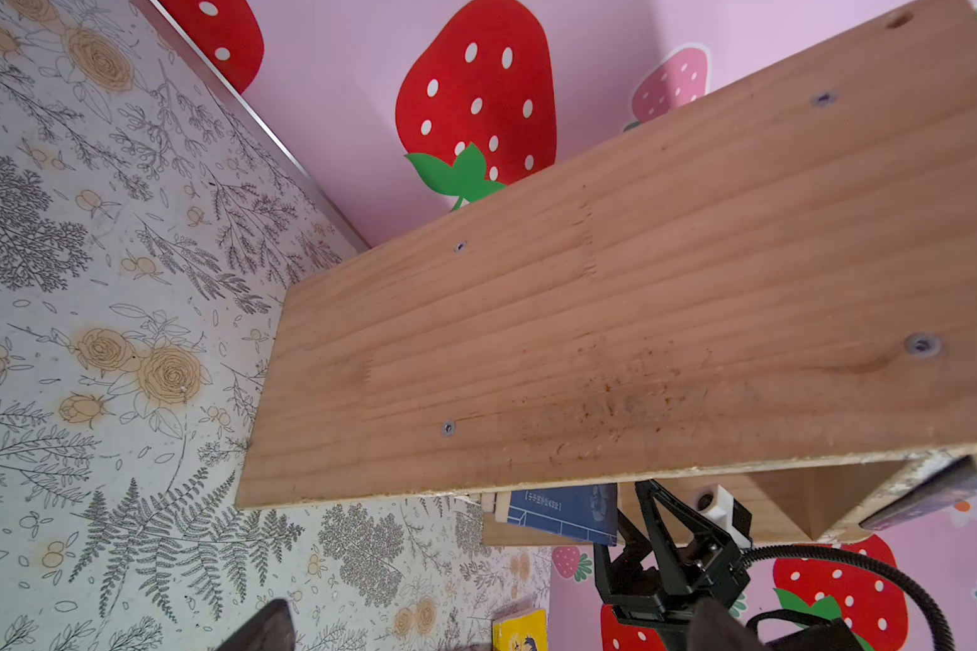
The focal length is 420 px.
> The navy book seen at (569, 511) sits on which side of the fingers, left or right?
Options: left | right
right
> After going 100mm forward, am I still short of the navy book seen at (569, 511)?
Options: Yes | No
Yes
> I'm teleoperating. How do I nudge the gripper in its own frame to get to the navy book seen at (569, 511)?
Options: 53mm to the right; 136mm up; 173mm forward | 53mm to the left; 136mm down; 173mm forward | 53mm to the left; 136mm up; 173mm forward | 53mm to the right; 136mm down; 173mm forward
53mm to the right; 136mm down; 173mm forward
